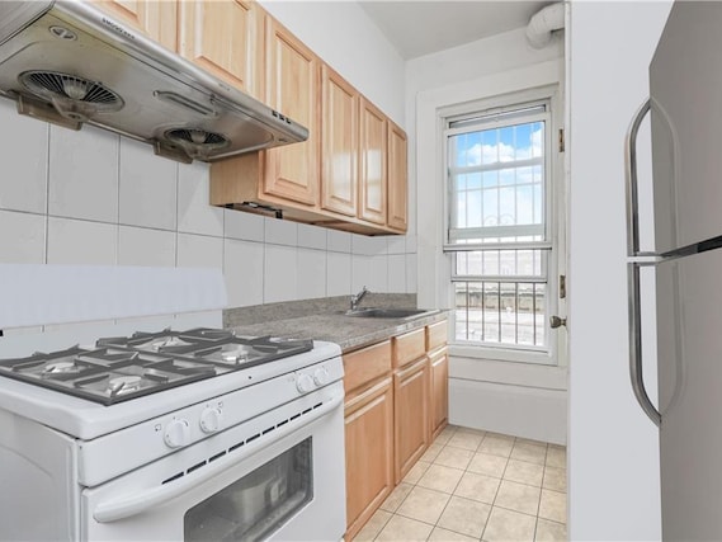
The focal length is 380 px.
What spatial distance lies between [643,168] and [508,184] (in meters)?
1.74

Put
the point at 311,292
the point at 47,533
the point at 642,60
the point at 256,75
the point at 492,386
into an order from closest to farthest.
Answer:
1. the point at 47,533
2. the point at 642,60
3. the point at 256,75
4. the point at 311,292
5. the point at 492,386

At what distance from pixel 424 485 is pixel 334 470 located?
970 mm

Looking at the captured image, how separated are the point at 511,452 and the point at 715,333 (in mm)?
2192

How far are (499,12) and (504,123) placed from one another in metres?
0.70

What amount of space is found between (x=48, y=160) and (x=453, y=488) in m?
2.20

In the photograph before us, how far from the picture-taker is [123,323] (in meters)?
1.27

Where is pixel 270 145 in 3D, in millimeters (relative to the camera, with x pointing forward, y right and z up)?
(1431, -342, 478)

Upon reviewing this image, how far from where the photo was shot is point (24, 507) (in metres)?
0.72

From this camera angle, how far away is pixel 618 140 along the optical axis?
1.13 meters

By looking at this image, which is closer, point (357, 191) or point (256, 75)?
point (256, 75)

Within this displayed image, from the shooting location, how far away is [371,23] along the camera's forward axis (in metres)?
2.60

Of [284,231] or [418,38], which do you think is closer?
[284,231]

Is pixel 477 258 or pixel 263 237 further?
pixel 477 258

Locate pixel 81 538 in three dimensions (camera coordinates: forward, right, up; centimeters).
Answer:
(63, -47, -45)

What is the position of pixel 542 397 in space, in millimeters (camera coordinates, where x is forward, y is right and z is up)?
(2538, 1232, -861)

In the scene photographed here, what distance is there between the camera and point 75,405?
68 centimetres

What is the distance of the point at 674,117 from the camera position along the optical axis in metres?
0.66

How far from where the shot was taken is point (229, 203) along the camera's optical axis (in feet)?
5.20

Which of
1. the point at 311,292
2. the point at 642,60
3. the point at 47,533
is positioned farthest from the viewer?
the point at 311,292

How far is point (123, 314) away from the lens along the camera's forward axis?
125 cm

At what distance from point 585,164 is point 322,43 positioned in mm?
1623

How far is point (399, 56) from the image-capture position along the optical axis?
294 centimetres
